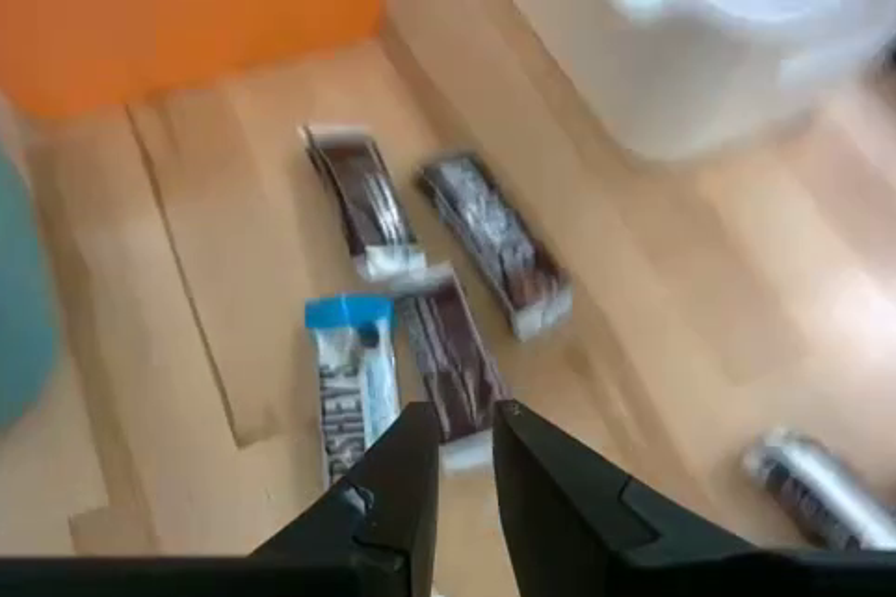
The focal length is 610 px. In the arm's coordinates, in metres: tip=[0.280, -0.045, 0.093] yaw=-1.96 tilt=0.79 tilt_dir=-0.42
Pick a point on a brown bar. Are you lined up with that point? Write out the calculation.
Brown bar: at (447, 363)
Where the gripper would land if it went straight down: (446, 512)
Gap right in the image ≈ 0.000 m
Gap up in the image ≈ 0.050 m
Image right, in the arm's axes = (cos(yaw), sin(yaw)) = (cos(-1.96), sin(-1.96)) = (-0.379, -0.925)
Image up, in the arm's axes = (-sin(yaw), cos(yaw)) = (0.925, -0.379)
Move = gap right × image right + gap up × image up = 0.000 × (-0.379, -0.925) + 0.050 × (0.925, -0.379) = (0.046, -0.019) m
Goal = tip + move = (0.280, -0.045) + (0.046, -0.019) = (0.326, -0.064) m
Length of the move = √(0.046² + (-0.019)²) = 0.050 m
Lined up (within 0.02 m)? 0.050 ≥ 0.02, so no
